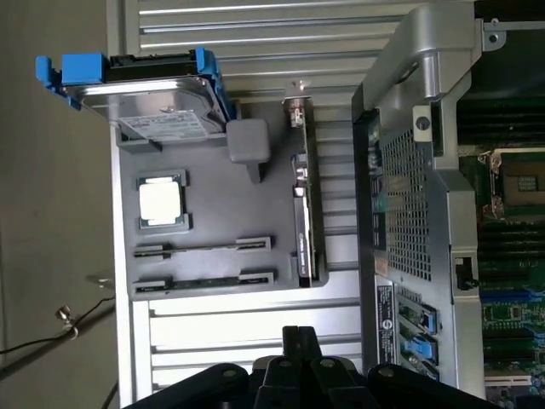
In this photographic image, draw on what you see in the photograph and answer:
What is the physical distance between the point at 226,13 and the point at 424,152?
0.944ft

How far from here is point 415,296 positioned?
0.269 meters

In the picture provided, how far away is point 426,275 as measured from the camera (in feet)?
0.774

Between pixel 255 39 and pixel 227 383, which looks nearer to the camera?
pixel 227 383

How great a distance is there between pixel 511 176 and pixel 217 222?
317 millimetres

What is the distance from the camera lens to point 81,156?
1.246 m

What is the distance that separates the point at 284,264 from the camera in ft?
1.184

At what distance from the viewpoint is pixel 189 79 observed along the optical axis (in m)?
0.225

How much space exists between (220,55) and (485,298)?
389mm

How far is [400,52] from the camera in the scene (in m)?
0.229

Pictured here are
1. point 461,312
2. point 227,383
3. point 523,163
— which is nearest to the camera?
point 227,383

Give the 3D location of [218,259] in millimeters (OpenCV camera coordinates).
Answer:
(-58, 55, 361)

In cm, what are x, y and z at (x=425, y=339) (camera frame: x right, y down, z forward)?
(10.5, 9.0, 22.8)

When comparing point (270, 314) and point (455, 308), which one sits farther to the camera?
point (270, 314)

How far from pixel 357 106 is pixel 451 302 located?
0.220 m

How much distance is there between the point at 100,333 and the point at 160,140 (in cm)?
113.7

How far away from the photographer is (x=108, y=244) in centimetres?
122.4

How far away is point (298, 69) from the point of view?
1.247 feet

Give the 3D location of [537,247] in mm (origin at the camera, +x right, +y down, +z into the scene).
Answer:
(279, 41, 348)

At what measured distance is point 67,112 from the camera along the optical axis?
1.256 meters

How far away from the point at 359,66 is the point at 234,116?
0.160m

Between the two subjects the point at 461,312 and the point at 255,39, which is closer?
the point at 461,312

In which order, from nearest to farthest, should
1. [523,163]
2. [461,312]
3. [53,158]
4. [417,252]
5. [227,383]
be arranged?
[227,383] → [461,312] → [417,252] → [523,163] → [53,158]
